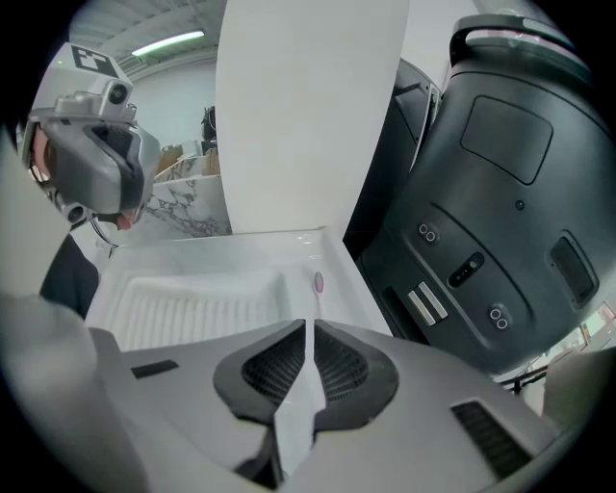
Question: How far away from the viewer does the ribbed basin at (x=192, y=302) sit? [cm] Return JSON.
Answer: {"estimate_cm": 19.1}

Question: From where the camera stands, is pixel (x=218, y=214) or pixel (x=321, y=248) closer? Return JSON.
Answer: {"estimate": "pixel (x=321, y=248)"}

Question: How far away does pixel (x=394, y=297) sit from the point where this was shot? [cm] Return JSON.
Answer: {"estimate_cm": 38.1}

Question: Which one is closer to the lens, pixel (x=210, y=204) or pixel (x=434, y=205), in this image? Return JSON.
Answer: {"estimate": "pixel (x=434, y=205)"}

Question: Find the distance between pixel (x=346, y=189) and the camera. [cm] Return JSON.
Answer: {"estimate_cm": 24.8}

